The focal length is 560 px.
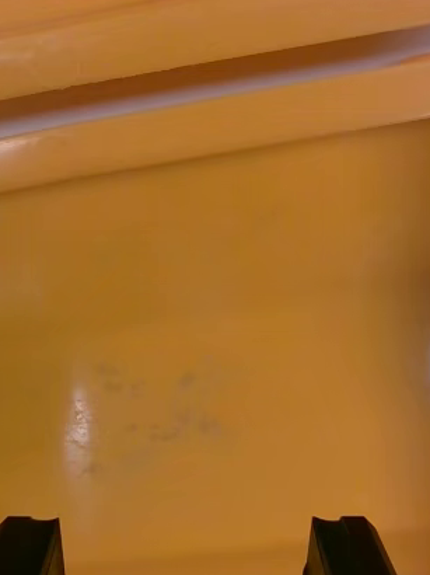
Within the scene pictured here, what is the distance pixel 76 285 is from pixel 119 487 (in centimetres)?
11.7

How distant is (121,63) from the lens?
0.142 m

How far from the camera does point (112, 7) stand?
190mm

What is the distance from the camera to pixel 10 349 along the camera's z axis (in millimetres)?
252

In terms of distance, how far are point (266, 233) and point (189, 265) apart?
0.115 feet

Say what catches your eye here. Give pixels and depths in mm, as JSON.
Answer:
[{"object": "yellow bin", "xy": [200, 307], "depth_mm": 244}]

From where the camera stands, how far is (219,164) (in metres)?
0.216

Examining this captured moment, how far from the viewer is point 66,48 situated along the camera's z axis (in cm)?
14.0

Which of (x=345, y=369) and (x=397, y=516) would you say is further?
(x=397, y=516)

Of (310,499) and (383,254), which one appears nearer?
(383,254)

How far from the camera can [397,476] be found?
28.8 centimetres

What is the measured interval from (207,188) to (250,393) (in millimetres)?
101

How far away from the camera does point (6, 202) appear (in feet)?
0.727

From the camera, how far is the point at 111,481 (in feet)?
0.943

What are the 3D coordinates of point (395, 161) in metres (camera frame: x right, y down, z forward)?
(0.070, -0.049, 0.217)

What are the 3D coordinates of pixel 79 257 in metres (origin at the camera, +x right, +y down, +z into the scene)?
(-0.058, -0.013, 0.233)

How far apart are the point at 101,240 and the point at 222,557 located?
0.195m

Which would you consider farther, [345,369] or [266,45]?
[345,369]
